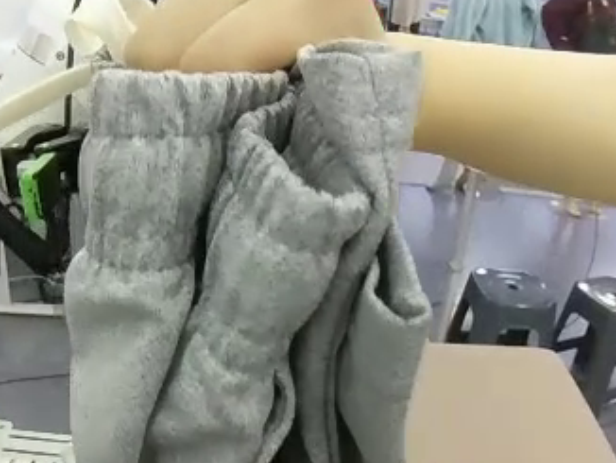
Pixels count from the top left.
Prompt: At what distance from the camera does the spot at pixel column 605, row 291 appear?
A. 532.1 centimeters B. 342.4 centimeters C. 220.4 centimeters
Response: C

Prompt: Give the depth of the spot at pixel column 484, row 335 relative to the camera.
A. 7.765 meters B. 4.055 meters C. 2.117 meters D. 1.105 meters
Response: C

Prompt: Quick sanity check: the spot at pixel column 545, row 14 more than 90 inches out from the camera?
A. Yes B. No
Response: A

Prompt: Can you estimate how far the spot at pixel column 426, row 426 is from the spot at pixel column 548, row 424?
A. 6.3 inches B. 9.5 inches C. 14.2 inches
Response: A

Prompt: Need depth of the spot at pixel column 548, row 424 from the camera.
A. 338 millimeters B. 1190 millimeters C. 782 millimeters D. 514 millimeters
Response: C

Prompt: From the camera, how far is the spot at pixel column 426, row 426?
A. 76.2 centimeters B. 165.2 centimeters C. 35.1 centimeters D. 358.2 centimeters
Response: A

